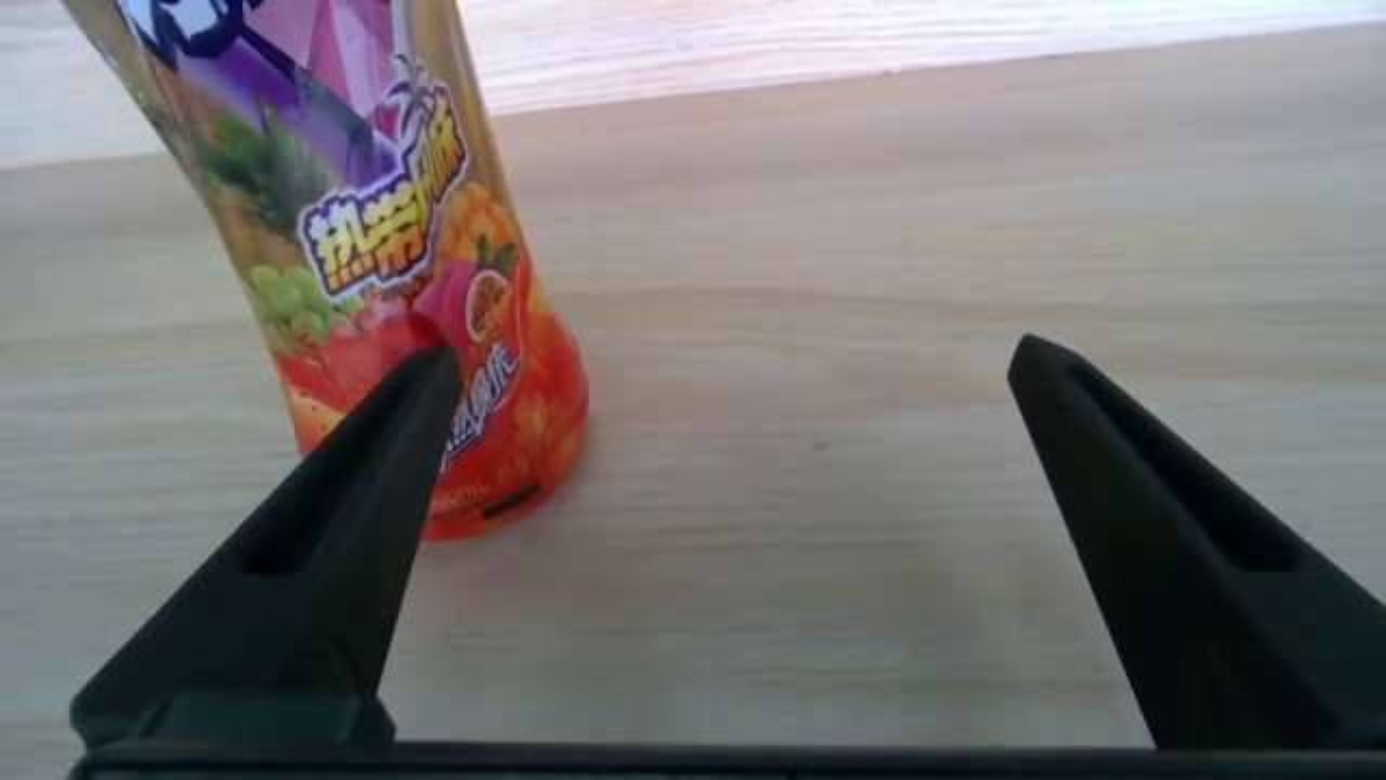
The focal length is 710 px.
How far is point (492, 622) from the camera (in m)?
0.13
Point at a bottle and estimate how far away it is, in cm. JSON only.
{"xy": [306, 96], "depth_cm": 9.7}
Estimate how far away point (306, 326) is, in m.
0.12
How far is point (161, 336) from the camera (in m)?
0.23
